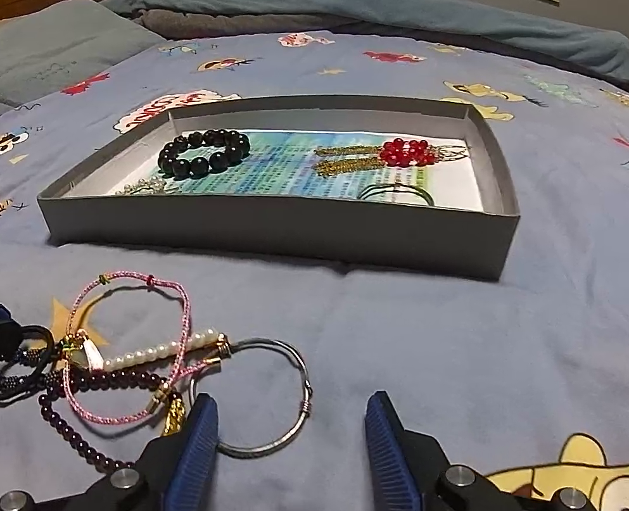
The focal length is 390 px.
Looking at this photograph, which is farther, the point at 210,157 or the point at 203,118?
the point at 203,118

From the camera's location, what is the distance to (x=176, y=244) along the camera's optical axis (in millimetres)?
208

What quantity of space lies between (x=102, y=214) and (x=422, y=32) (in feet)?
3.642

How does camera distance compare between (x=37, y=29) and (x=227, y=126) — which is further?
(x=37, y=29)

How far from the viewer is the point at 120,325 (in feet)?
0.531

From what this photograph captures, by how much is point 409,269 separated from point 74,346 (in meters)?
0.158

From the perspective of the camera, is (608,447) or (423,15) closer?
(608,447)

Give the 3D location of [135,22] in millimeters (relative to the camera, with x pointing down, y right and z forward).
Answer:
(-861, -607, 1108)

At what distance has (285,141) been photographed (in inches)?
13.01

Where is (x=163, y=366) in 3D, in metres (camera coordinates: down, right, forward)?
(0.044, -0.061, 0.145)

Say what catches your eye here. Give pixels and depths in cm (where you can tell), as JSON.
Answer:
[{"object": "silver ring", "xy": [307, 394]}, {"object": "grey tray", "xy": [280, 239], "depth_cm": 18.9}]

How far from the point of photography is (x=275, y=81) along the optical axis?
0.541 meters

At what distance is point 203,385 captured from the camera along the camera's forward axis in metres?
0.136

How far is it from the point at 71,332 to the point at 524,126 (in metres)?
0.448

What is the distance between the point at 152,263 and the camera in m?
0.197

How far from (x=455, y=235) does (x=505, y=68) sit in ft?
2.546

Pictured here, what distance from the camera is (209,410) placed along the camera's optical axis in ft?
0.351

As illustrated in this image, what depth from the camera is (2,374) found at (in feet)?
0.478
